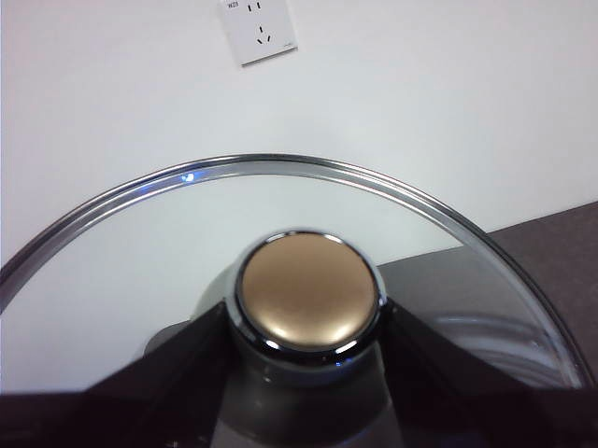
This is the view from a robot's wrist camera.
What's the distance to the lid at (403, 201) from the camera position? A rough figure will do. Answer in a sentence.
It's about 21 centimeters away.
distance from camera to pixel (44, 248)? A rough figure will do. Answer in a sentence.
I'd say 18 centimeters.
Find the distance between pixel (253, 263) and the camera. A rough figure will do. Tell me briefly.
Approximately 11 centimeters.
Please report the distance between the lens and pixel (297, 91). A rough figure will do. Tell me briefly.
Depth: 65 centimeters.
